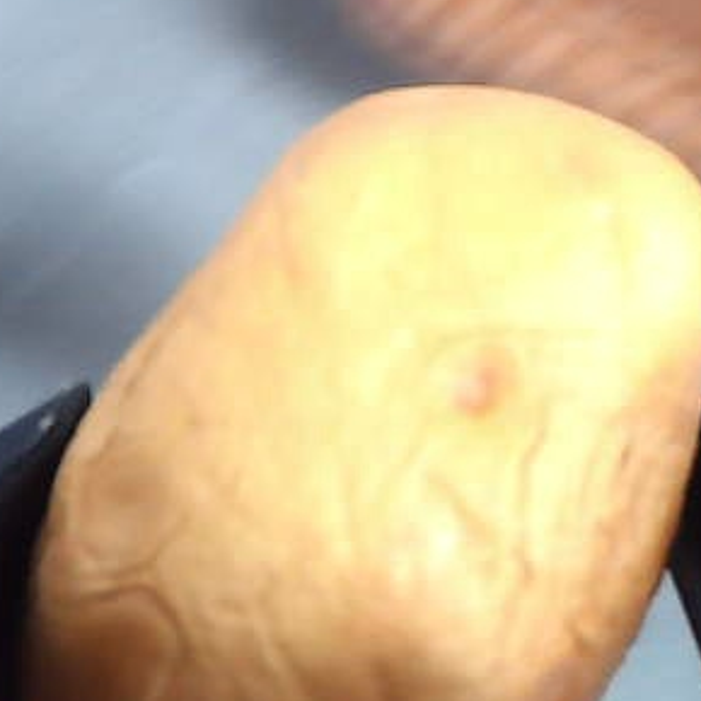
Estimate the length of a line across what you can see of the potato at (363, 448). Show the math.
Actual span ≈ 5.5 cm
Edge pixels: (95, 398), (679, 508)
Span in pixels = √((679 − 95)² + (508 − 398)²) = 594 px
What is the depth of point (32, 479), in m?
0.109
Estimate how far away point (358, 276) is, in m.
0.095
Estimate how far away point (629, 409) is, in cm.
9.4
